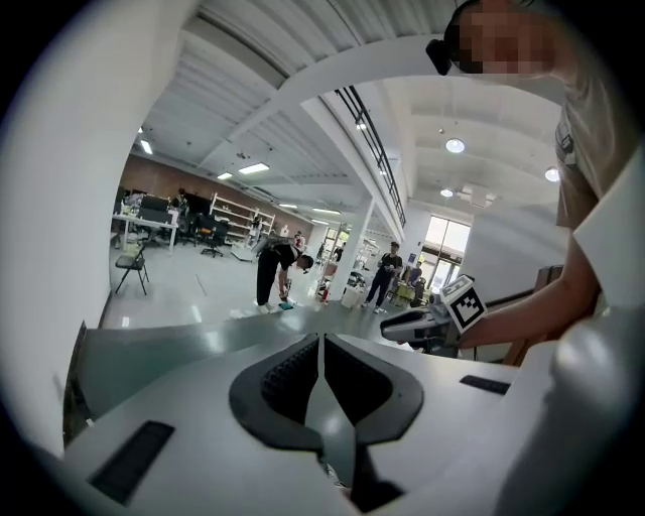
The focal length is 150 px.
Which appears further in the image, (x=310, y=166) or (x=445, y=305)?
(x=310, y=166)

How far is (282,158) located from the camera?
9.591ft

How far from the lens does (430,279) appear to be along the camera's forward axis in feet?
20.986

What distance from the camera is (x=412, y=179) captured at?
19.540 feet

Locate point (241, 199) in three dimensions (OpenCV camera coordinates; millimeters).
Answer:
(-3247, -2444, 5456)

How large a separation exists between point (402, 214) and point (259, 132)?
6.339 metres

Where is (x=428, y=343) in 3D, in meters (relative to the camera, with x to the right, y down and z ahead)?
(0.218, 0.171, 0.254)

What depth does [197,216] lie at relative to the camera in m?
4.166

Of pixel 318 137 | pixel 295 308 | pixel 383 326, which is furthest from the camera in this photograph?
pixel 295 308

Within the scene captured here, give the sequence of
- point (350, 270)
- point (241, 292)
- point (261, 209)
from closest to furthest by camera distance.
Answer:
point (241, 292) < point (350, 270) < point (261, 209)

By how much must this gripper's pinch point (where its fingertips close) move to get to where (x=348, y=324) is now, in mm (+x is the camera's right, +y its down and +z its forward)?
(408, 991, 2250)

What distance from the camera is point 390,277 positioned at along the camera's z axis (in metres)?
3.163

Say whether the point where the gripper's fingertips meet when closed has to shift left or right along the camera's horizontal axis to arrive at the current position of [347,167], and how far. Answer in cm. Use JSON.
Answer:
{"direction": "right", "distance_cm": 38.3}

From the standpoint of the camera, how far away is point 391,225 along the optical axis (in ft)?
15.712

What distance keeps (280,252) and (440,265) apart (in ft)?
24.159

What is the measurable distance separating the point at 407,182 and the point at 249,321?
7348 millimetres

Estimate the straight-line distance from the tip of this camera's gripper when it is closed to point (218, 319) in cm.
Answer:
226.0

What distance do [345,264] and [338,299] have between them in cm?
80.9

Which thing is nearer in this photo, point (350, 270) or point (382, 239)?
point (350, 270)

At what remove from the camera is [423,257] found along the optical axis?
6707 millimetres

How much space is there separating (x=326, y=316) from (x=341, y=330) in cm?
36.0

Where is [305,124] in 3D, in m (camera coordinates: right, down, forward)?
(-0.194, -1.574, 1.422)

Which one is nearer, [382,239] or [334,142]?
[334,142]

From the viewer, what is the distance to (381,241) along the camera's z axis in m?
7.190

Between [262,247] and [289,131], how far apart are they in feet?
6.235

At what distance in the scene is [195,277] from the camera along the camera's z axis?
249.1cm

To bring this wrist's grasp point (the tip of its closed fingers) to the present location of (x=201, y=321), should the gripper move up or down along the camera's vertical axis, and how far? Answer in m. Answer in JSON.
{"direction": "down", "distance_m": 0.721}
